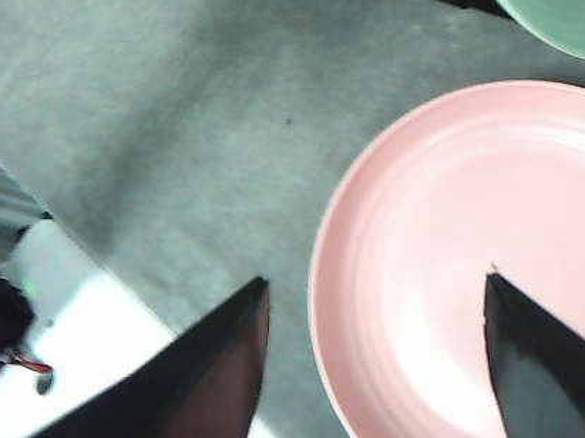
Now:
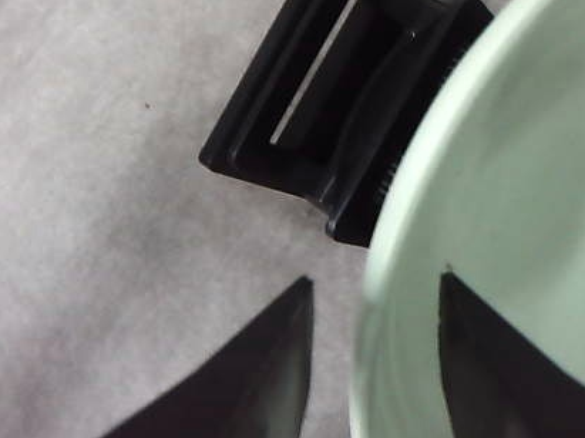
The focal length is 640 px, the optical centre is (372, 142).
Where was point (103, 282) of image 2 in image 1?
[190, 68]
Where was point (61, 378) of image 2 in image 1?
[153, 141]
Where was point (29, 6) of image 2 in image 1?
out of view
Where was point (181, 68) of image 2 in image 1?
out of view
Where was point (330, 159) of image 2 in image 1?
out of view
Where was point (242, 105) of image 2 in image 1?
out of view
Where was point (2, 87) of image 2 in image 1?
out of view
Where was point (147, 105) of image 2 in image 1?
out of view
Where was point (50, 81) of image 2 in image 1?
out of view
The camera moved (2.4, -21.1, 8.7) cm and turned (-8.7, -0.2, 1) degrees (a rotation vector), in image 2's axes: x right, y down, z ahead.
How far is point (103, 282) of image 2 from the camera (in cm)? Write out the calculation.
In image 1: (190, 68)
Lens distortion: small
With the camera's turn undone = (190, 68) rotated by (8.7, 0.2, -1) degrees = (185, -30)
Parallax in y = -30 - 282 = -312 px
Pixels from centre = -30 - 142 = -172 px
Depth = (focal length * move down - pixels from centre * move ahead) / parallax = (640 * (-21.1) - (-172) * 8.7) / (-312) = (-13504 - (-1496.4)) / (-312) = -12007.6 / (-312) = 38.5 cm
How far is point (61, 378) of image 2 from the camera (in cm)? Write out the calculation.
In image 1: (153, 141)
Lens distortion: small
With the camera's turn undone = (153, 141) rotated by (8.7, 0.2, -1) degrees = (152, 47)
Parallax in y = 47 - 378 = -331 px
Pixels from centre = 47 - 142 = -95 px
Depth = (focal length * move down - pixels from centre * move ahead) / parallax = (640 * (-21.1) - (-95) * 8.7) / (-331) = (-13504 - (-826.5)) / (-331) = -12677.5 / (-331) = 38.3 cm
